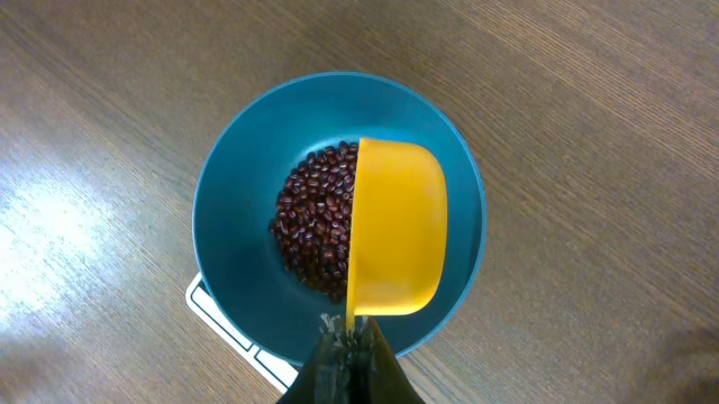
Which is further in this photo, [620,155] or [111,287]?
[111,287]

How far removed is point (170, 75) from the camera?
34.3 cm

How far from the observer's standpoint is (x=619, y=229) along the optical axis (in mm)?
279

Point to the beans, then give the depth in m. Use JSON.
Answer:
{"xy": [316, 219], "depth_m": 0.265}

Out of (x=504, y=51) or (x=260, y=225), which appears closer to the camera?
(x=260, y=225)

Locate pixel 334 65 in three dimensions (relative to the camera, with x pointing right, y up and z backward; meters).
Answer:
(-0.020, 0.120, -0.323)

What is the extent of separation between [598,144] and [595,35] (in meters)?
0.09

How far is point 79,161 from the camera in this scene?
1.138 feet

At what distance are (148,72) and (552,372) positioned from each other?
436 millimetres

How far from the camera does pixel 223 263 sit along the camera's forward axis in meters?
0.23

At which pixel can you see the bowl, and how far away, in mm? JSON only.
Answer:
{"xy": [237, 213], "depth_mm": 246}

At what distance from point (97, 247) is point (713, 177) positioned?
519 mm

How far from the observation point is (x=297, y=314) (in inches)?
9.56

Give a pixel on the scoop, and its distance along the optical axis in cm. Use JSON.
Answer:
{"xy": [393, 229], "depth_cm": 9.5}

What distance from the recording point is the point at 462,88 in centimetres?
30.6

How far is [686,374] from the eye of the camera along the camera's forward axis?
26.4 centimetres

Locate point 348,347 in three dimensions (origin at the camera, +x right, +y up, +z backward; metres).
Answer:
(-0.002, -0.031, -0.077)

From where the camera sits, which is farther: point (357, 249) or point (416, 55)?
point (416, 55)

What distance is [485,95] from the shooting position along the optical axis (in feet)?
0.99
